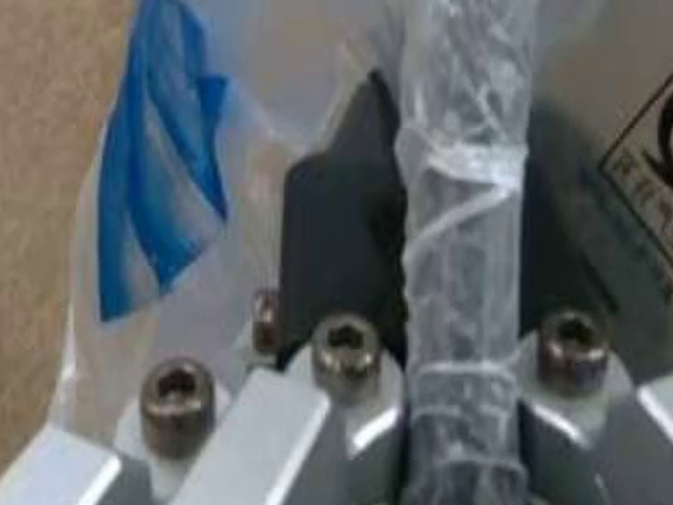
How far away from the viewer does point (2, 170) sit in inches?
16.95

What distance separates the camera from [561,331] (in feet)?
0.329

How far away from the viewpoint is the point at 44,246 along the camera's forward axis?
42.4 centimetres

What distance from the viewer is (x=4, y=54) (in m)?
0.446
